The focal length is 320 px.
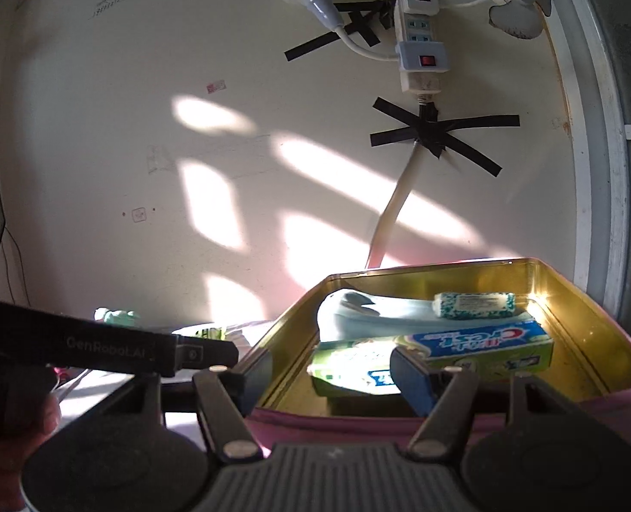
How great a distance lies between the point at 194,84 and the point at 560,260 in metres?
0.674

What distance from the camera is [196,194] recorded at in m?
0.503

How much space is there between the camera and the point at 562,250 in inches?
17.14

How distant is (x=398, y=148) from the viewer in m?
0.443

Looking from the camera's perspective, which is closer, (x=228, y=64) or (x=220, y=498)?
(x=220, y=498)

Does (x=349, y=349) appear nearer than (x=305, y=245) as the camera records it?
Yes

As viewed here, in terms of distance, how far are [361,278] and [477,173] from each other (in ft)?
0.775

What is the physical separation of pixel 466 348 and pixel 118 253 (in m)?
0.603

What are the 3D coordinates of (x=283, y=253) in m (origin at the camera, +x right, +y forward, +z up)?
(-0.049, 0.503, 0.004)

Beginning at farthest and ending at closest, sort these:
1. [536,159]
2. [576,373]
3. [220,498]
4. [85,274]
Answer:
[85,274] > [536,159] > [576,373] > [220,498]

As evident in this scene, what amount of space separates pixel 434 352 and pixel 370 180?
294mm

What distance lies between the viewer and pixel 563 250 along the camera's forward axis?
43.5cm

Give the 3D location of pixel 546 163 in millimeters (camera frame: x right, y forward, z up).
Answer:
(362, 412, 156)

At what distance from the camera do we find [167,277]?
21.56 inches

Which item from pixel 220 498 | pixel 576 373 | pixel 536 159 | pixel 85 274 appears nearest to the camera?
pixel 220 498

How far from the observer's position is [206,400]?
0.068m

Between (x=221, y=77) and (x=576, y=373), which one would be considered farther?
(x=221, y=77)

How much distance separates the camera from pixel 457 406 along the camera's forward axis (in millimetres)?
66

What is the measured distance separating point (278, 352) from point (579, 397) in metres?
0.281

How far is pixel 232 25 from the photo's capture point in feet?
1.404

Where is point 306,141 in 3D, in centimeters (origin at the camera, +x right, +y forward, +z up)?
(-1.5, 46.0, 16.7)

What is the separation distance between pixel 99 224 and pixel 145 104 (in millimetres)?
249

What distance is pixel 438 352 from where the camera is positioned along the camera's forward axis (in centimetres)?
22.8
